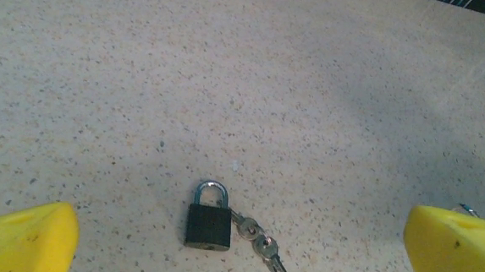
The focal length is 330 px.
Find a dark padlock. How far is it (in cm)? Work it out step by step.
Pixel: (207, 221)
Edge pixels: (206, 249), (213, 180)
Size in pixels = sqrt((213 - 206)^2 + (249 - 180)^2) = 69 px
Physical size ≈ 5.1 cm
Distance = focal length * physical size / size in pixels = 330 * 5.1 / 69 = 24.4 cm
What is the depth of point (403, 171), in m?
0.34
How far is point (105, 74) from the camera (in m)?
0.30
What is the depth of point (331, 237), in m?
0.27
